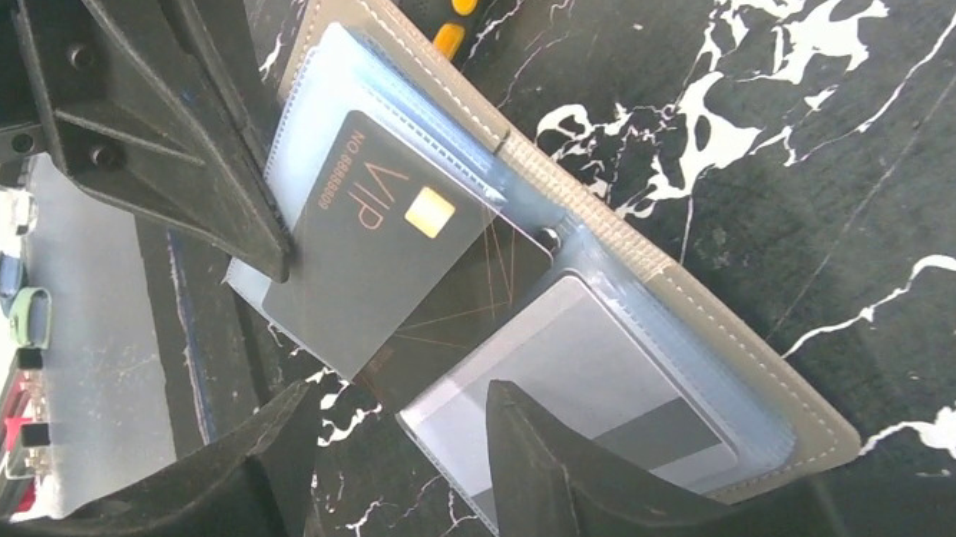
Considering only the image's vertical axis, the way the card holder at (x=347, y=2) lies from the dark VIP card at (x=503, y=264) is up.
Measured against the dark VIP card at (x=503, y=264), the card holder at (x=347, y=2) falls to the left in the image.
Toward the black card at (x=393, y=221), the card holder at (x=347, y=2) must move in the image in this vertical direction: down.
